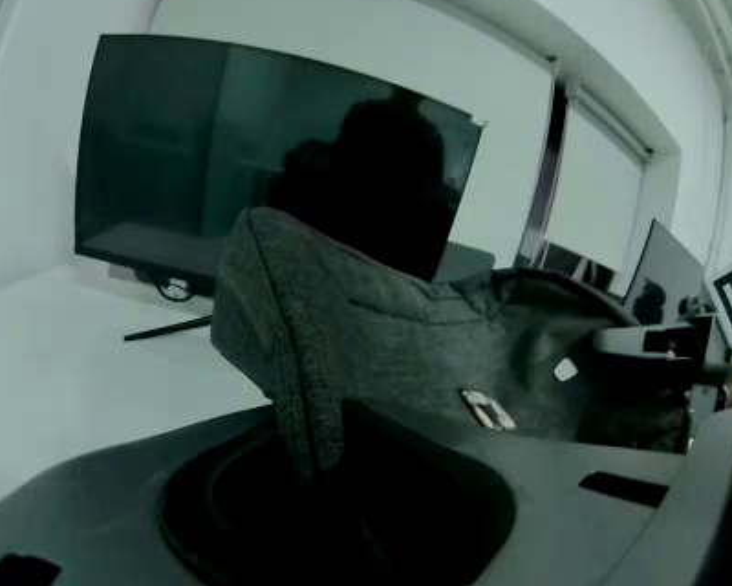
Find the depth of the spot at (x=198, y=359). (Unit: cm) 36.5 cm
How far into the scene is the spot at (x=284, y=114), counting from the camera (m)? 0.312 m
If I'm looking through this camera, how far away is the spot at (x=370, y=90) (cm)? 32.3 cm
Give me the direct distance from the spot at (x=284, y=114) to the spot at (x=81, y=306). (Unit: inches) 19.3 in
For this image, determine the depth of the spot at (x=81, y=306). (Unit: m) 0.345 m
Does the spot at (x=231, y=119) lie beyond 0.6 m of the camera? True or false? false
